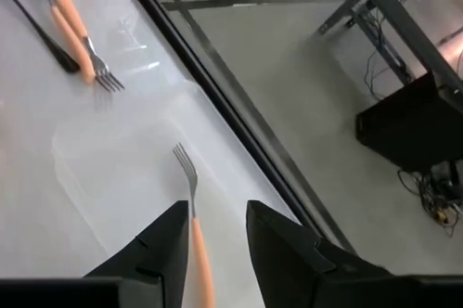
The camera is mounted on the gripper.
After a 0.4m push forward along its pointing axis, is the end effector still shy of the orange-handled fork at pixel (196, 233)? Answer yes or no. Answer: no
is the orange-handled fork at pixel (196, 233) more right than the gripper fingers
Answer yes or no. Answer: no
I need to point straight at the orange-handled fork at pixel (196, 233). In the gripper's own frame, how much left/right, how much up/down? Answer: left by 0.011m, down by 0.136m
